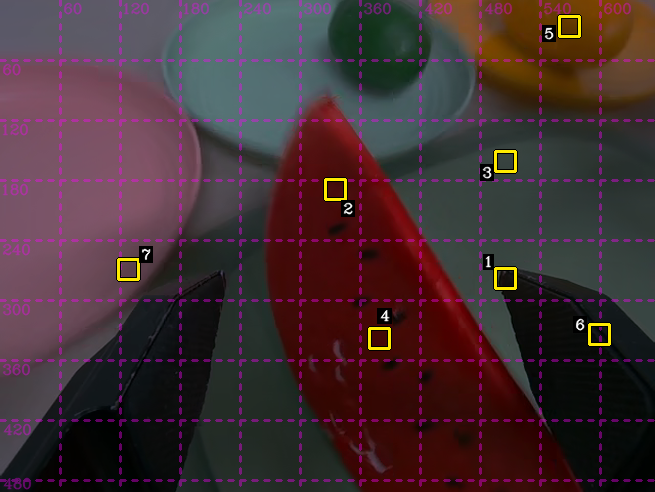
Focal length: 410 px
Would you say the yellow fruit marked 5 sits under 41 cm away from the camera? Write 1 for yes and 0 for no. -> 1
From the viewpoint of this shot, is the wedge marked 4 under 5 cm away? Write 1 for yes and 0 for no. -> 0
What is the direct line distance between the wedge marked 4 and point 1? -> Going straight from the wedge marked 4 to point 1 covers 3.5 cm.
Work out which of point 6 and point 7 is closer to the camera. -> Checking point 6 against point 7, the one with less depth is point 6.
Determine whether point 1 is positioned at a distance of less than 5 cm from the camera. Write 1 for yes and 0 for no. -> 0
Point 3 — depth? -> The picture puts point 3 at a depth of 23.6 cm.
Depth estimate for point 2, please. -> The camera is separated from point 2 by 10.8 cm.
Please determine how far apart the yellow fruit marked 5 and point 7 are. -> The direct distance between the yellow fruit marked 5 and point 7 works out to 29.7 cm.
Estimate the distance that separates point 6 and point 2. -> A string stretched from point 6 to point 2 would measure 6.7 cm.
